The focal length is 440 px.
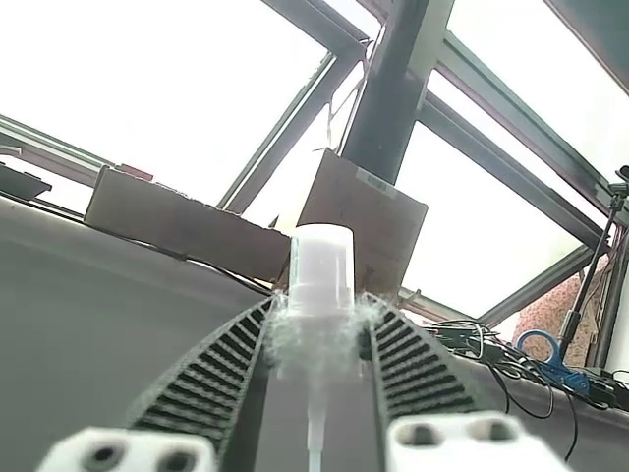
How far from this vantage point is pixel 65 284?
0.37 m

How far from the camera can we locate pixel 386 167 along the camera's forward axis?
76.9 centimetres

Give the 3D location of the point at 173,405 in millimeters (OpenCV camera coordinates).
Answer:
(-28, 33, 87)

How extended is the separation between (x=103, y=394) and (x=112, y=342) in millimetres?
46

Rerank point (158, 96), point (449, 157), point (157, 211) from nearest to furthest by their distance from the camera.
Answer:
point (157, 211), point (158, 96), point (449, 157)

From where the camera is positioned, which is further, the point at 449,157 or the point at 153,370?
the point at 449,157

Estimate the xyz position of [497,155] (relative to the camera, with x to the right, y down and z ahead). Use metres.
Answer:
(0.482, -0.213, 1.172)

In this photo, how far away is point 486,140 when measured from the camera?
3.654ft

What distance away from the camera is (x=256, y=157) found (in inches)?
44.11

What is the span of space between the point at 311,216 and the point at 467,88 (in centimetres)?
57.1

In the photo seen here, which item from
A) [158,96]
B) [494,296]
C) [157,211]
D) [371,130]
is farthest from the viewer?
[494,296]

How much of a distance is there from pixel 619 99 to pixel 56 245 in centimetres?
137.7

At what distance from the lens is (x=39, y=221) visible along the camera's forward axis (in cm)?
34.7

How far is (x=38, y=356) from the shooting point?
0.36 metres

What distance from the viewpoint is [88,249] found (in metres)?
0.37

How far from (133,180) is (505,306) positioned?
6.290ft

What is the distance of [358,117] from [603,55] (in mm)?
702

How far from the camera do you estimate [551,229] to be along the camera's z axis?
163.1cm

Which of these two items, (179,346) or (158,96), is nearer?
(179,346)

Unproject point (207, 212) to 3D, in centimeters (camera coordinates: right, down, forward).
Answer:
(-9.8, -2.2, 40.7)

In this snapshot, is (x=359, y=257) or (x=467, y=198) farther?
(x=467, y=198)

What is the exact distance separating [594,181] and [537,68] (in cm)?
55.9

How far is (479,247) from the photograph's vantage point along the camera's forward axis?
161.7 cm
